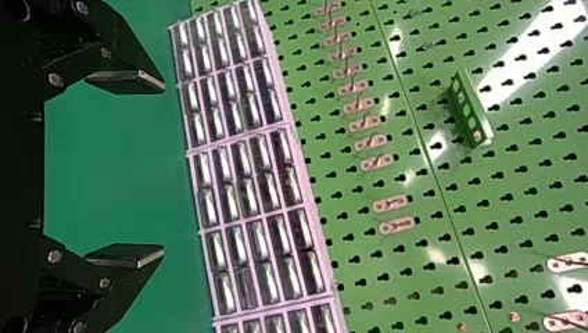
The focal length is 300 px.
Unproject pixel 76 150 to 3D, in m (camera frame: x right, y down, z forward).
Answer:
(-0.299, -0.025, 0.405)

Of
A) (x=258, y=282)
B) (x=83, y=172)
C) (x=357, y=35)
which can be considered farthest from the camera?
(x=357, y=35)

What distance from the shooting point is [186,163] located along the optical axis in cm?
61.8

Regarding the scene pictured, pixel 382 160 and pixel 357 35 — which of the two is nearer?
pixel 382 160

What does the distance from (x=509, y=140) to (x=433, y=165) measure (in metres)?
0.172

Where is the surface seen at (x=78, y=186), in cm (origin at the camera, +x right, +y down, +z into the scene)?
(-28.7, 2.3, 39.1)

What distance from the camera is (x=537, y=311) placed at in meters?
0.582

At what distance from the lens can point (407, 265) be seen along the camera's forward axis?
0.643 meters

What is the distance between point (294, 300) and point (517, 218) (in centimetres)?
49.9

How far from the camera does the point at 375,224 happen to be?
0.673 meters

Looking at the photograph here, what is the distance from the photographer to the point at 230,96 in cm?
62.9

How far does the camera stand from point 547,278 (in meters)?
0.590

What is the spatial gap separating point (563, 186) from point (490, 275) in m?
0.242

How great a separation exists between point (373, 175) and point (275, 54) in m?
0.379

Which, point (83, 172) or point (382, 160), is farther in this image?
point (382, 160)

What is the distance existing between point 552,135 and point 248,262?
69.6 cm

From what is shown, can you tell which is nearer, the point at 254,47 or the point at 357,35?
the point at 254,47

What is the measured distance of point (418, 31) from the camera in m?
0.753

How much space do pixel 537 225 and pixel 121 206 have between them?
78.1cm

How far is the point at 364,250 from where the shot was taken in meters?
0.665

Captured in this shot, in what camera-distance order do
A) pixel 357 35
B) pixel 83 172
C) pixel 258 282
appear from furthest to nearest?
pixel 357 35 > pixel 258 282 > pixel 83 172

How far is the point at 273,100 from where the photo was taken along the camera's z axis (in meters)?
0.611

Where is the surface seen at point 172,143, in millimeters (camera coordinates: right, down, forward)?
(-245, -51, 596)
